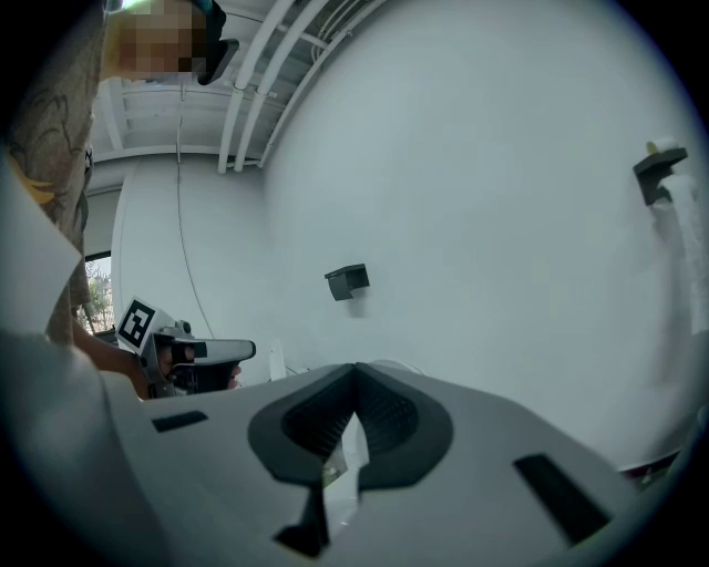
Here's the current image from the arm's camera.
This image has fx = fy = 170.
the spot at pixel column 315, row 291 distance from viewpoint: 104.0 centimeters
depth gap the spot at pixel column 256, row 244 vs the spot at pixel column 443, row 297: 99.6 centimeters
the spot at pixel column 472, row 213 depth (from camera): 38.7 centimeters
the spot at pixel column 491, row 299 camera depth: 38.1 centimeters
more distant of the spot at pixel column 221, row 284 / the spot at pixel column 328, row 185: the spot at pixel column 221, row 284
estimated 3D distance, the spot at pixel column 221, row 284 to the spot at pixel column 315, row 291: 91.1 centimeters
